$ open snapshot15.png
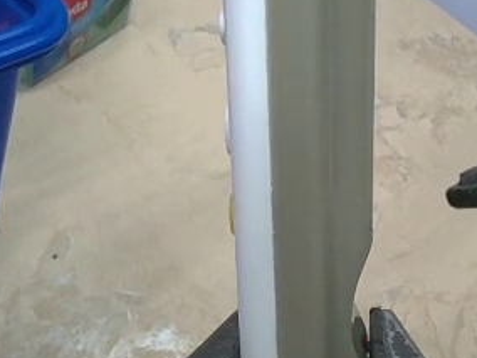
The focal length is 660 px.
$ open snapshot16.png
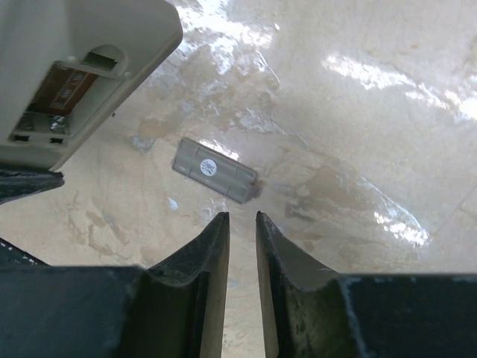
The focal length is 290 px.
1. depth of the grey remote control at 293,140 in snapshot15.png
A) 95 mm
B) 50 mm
A
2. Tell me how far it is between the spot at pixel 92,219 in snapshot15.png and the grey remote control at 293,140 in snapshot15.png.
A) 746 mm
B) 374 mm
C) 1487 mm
B
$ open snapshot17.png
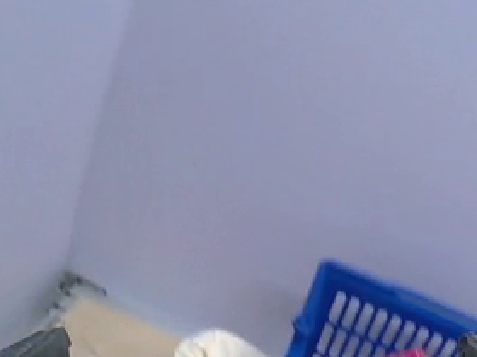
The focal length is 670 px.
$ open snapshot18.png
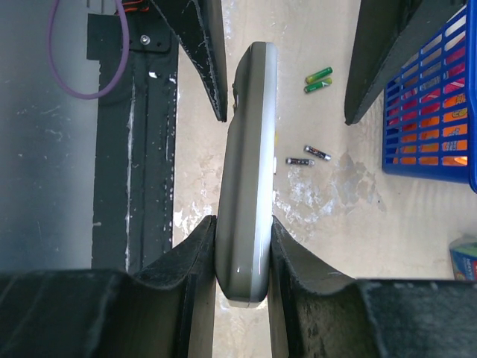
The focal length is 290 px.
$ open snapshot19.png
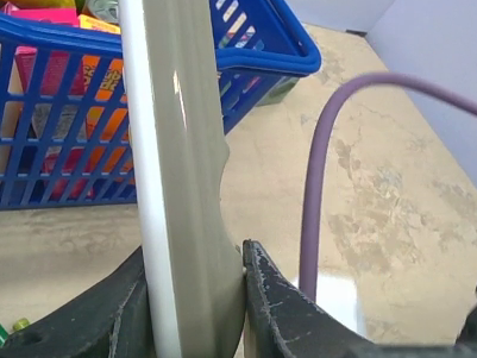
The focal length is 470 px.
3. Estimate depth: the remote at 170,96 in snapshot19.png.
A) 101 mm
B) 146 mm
A
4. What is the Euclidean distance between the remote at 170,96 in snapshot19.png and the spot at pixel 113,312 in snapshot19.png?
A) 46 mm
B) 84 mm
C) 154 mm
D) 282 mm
A
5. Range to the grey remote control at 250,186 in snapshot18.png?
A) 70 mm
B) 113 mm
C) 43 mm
B
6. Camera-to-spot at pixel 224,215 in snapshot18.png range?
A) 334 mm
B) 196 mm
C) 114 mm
C
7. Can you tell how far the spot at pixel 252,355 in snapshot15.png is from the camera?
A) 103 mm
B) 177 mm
A
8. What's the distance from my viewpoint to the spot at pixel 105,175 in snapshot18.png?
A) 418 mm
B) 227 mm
A
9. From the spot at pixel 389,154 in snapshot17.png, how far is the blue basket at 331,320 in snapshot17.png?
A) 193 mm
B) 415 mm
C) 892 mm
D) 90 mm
A
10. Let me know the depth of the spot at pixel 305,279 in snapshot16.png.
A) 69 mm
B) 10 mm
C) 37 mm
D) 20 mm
A
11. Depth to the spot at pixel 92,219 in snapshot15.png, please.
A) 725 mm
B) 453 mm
B
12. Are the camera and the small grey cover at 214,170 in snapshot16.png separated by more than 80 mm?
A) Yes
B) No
A
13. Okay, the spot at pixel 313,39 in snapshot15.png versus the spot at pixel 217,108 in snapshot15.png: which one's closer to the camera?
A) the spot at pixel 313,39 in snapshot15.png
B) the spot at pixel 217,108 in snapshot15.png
A
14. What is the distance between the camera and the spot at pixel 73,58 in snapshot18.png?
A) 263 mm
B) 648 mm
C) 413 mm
C
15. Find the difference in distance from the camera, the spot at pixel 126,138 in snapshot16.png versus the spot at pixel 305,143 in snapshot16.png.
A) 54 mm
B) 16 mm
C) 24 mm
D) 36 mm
D
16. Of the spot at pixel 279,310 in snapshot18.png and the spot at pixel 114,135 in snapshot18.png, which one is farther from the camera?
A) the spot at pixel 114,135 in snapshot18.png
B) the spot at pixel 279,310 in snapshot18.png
A
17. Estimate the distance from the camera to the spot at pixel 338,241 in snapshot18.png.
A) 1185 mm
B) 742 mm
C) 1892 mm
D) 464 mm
D
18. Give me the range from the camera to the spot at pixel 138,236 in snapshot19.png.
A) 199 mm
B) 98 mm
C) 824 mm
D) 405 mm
D
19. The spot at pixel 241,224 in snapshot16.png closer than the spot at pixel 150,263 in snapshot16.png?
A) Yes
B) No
A
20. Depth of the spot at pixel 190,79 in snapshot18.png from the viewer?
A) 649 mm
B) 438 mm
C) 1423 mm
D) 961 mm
B
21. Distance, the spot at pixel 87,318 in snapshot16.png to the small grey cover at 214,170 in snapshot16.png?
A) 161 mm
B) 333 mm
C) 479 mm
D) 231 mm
A
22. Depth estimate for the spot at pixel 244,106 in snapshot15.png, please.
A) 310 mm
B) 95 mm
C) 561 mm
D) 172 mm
B
